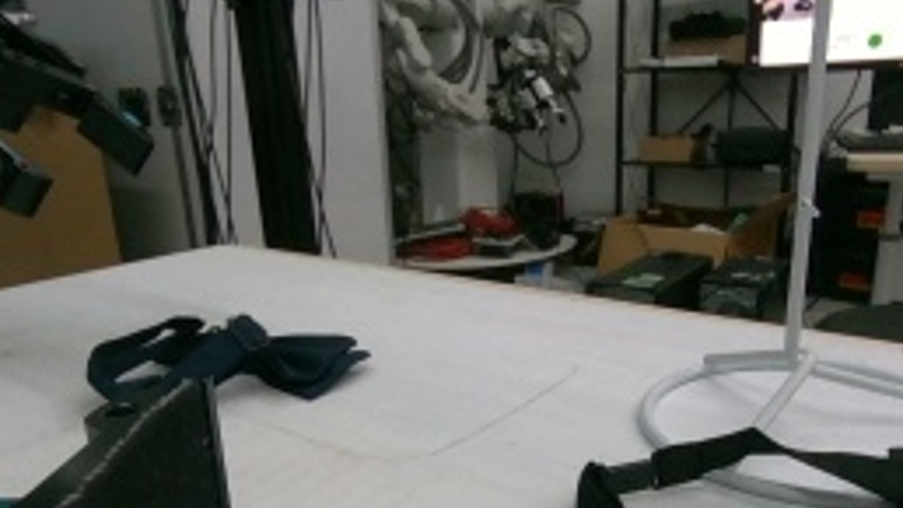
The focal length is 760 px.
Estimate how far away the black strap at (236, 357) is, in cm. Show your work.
Actual size ≈ 13.1 cm
Endpoints: (92, 357), (369, 357)
Size in the image = 369 − 92 = 277 px
Depth = focal length × actual size ÷ size in the image = 760 × 13.1 ÷ 277 = 35.9 cm
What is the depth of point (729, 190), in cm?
305.5
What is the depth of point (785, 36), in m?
1.576
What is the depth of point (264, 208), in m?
1.485
